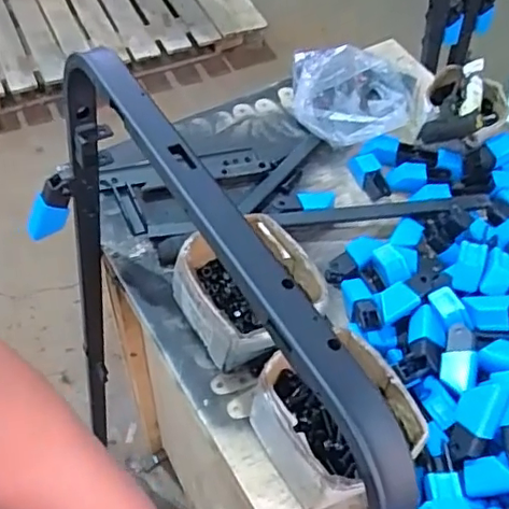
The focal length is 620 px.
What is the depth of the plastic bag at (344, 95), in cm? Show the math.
Edges: (292, 95), (410, 95)
Actual size ~ 17.5 cm
Apparent size = 410 - 292 = 118 px
Depth = focal length * actual size / apparent size = 620 * 17.5 / 118 = 91.9 cm
